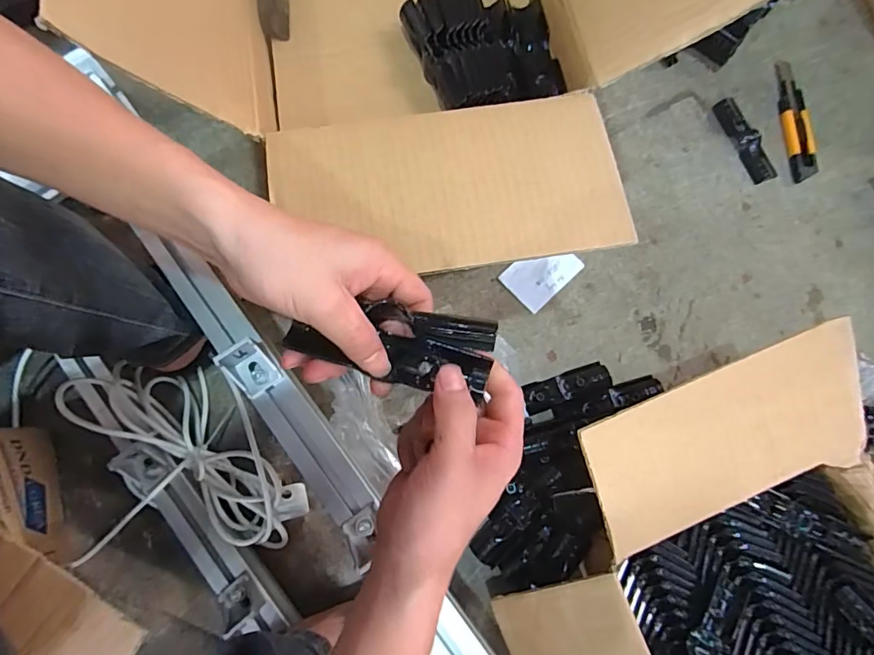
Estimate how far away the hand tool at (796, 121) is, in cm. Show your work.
Edges: (781, 60), (806, 179)
True size parallel to the image plane ~ 17.2 cm
Size in pixels = sqrt((806 - 781)**2 + (179 - 60)**2) = 122 px
Focal length ~ 490 px
Distance = focal length * true size / size in pixels = 490 * 17.2 / 122 = 69.1 cm
